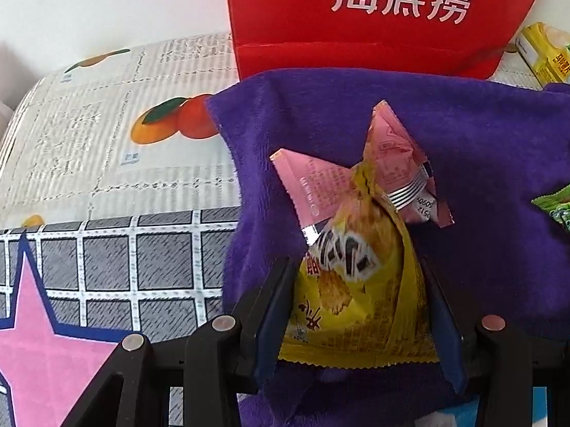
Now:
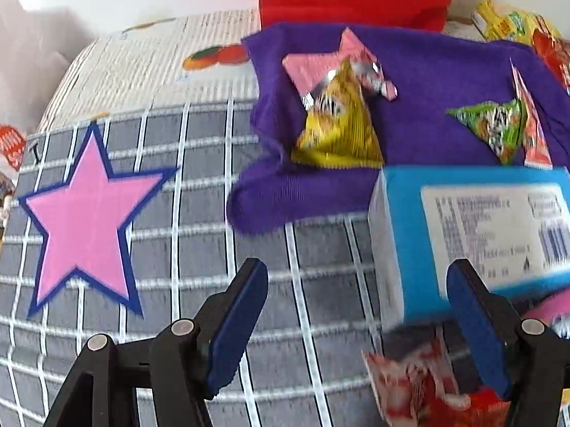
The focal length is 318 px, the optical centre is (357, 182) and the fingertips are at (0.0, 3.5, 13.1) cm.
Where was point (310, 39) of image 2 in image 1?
[315, 107]
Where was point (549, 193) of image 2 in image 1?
out of view
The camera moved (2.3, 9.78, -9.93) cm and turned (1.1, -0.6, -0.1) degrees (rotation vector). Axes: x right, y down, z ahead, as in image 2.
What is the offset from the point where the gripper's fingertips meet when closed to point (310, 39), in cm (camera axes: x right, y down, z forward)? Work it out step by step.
Match in image 1: (315, 107)
Lens distortion: too large to triangulate
Depth by eye ≈ 30.3 cm
Right of the camera ≈ -4.8 cm
Down from the camera ≈ -14.7 cm
Offset = (right, down, depth) − fingertips = (-4.8, -14.7, 30.3) − (0.0, 3.5, 13.1) = (-4.8, -18.2, 17.2) cm
Between the fingers? no
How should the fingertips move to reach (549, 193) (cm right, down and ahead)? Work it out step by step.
Match in image 1: out of view, so can't triangulate
Depth by eye ≈ 19.4 cm
Right of the camera ≈ 13.5 cm
Down from the camera ≈ 0.8 cm
Offset = (right, down, depth) − fingertips = (13.5, 0.8, 19.4) − (0.0, 3.5, 13.1) = (13.5, -2.7, 6.3) cm
Between the fingers? no
